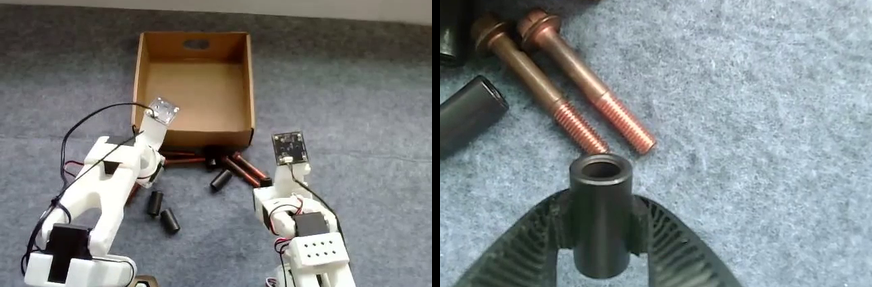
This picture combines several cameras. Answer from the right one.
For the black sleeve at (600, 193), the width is 1.7 centimetres.
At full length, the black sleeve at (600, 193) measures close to 3.8 centimetres.
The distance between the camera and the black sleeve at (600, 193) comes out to 10.5 centimetres.
